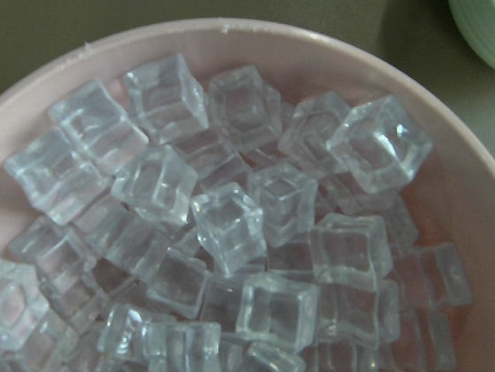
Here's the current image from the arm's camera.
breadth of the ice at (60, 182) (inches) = 0.9
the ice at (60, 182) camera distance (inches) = 5.5
